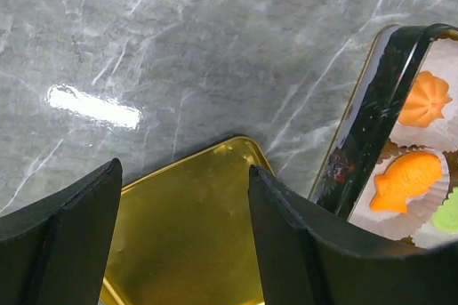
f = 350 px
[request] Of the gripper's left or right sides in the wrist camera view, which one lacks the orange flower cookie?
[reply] left
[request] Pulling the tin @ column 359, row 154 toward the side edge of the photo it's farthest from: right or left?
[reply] left
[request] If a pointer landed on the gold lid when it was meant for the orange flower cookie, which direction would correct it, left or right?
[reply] right
